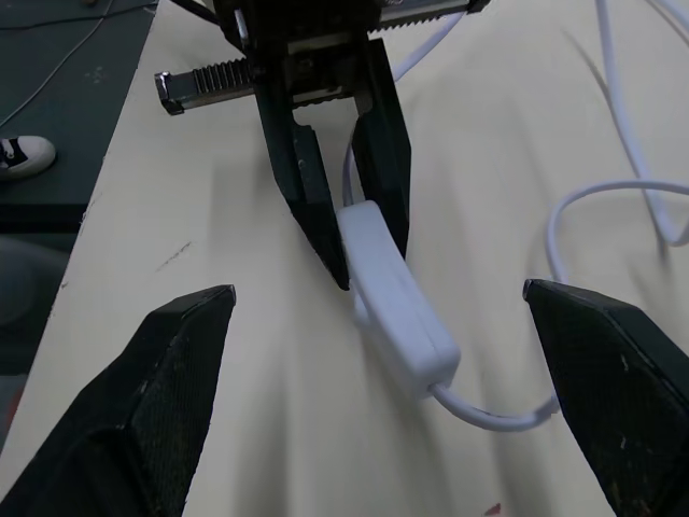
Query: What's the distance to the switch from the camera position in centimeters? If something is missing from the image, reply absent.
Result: 10.5 cm.
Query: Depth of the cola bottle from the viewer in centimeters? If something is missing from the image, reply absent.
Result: absent
